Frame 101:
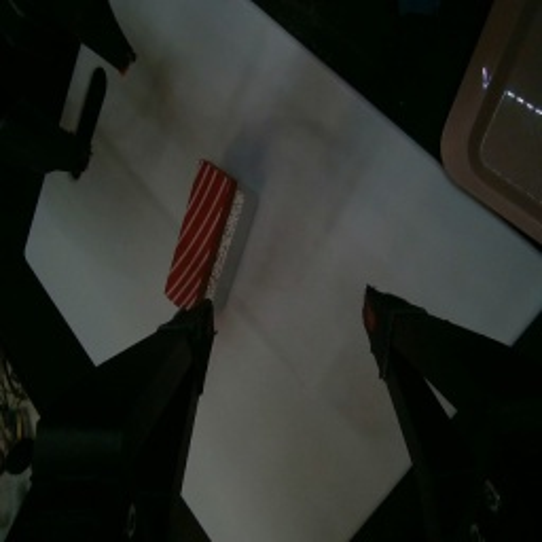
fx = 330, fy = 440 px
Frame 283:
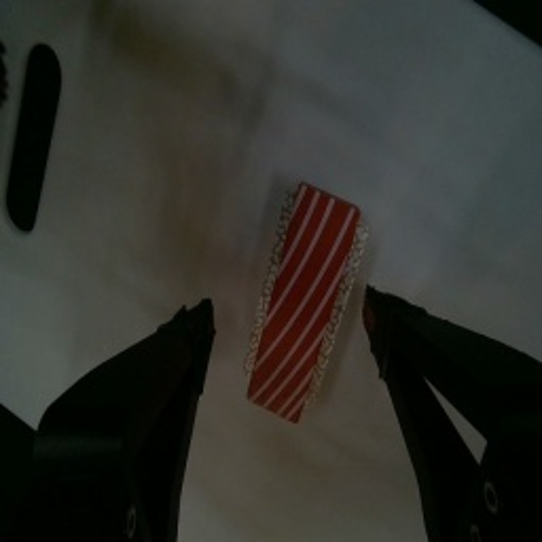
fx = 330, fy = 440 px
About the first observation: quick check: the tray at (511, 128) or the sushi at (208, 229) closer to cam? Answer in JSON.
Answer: {"estimate": "tray"}
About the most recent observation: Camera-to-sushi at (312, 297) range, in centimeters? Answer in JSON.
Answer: {"estimate_cm": 13.7}
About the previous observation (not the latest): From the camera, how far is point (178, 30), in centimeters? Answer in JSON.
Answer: {"estimate_cm": 25.9}
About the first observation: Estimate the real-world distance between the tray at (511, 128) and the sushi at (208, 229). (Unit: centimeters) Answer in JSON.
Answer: {"estimate_cm": 17.1}
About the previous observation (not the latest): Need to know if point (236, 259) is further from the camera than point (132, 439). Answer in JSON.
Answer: {"estimate": true}
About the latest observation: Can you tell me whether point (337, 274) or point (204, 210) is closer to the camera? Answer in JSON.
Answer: {"estimate": "point (337, 274)"}
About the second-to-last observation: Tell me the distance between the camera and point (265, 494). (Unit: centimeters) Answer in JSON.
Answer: {"estimate_cm": 23.8}
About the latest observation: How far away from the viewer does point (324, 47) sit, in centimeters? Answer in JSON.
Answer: {"estimate_cm": 14.8}
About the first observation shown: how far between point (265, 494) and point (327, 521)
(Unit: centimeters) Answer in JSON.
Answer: {"estimate_cm": 4.6}
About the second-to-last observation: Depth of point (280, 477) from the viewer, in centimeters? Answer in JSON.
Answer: {"estimate_cm": 23.2}
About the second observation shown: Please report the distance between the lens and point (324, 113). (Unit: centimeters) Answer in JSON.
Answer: {"estimate_cm": 15.2}
